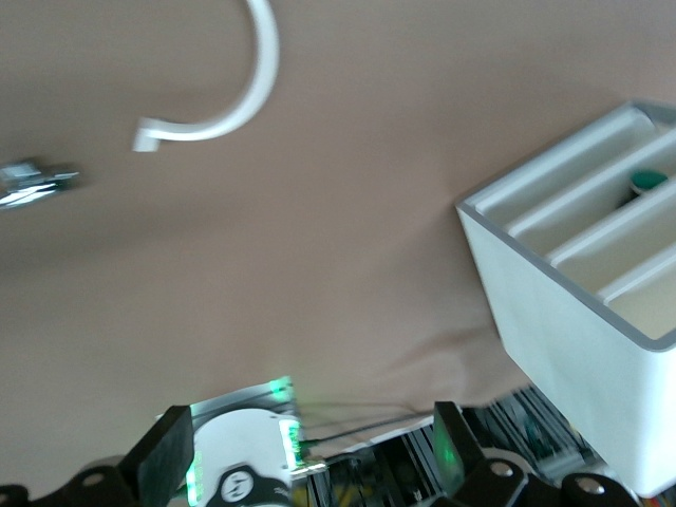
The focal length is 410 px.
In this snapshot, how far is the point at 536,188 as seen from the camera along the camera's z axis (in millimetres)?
520

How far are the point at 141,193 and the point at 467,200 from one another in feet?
1.263

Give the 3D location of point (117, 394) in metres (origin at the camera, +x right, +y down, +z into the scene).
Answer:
(-0.296, 0.181, 0.538)

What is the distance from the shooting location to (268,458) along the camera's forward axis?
1.937 feet

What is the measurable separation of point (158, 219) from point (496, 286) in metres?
0.436

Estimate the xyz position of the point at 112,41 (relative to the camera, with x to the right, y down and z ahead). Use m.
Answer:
(-0.190, -0.180, 0.336)

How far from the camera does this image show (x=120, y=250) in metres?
0.435

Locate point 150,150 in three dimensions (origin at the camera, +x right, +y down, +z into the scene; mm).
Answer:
(-178, -100, 379)

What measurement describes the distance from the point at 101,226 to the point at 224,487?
372 mm

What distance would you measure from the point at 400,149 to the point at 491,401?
2.058ft

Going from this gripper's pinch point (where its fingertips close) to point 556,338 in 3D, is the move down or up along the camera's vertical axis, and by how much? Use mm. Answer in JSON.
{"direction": "down", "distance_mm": 32}

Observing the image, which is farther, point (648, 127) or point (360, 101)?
point (648, 127)

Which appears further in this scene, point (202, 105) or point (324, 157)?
point (324, 157)

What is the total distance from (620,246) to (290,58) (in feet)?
1.257

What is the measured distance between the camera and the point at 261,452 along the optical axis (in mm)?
591

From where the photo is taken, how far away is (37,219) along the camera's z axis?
1.286 feet

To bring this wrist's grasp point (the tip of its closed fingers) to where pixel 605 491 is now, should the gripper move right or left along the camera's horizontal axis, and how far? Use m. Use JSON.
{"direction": "right", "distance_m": 0.071}

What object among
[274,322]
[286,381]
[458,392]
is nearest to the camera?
[274,322]

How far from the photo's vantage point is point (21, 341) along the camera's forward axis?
45.5 centimetres

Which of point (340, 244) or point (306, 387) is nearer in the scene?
point (340, 244)

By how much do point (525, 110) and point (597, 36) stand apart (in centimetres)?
10.9

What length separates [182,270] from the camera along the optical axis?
1.542ft

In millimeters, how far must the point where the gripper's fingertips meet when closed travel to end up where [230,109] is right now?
322

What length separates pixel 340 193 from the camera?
1.572 feet

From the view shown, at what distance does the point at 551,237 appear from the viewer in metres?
0.479

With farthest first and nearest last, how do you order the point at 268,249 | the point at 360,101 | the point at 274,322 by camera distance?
the point at 274,322 > the point at 268,249 > the point at 360,101

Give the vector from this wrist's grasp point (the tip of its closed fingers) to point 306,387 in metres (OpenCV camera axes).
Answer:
(-0.044, 0.142, 0.483)
